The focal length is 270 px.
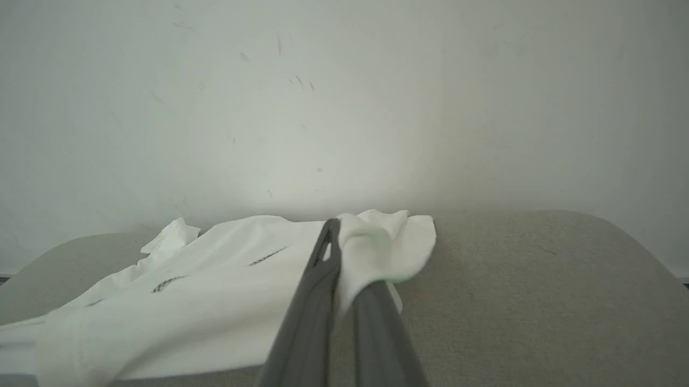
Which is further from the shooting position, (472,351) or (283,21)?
(283,21)

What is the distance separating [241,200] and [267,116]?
8.70 inches

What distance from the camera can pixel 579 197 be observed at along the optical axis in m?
0.462

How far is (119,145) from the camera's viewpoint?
1.833ft

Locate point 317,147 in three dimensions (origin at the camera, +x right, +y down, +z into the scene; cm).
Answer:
(-4.4, -8.2, 48.4)

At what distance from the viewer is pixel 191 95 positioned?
0.460 meters

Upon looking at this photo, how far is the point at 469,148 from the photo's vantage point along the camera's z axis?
0.440 metres

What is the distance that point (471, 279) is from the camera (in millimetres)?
291

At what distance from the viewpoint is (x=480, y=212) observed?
51.1cm

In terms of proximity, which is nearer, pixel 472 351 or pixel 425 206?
pixel 472 351

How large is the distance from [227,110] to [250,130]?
50 millimetres

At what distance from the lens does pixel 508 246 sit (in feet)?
1.062

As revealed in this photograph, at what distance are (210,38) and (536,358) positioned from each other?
55.3 cm

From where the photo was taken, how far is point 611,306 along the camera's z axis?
9.47 inches

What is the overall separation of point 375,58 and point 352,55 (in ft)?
0.111

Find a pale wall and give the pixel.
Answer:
(344, 97)

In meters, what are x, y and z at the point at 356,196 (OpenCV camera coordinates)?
(0.030, 0.009, 0.536)

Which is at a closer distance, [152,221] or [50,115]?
[50,115]

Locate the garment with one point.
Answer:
(189,300)
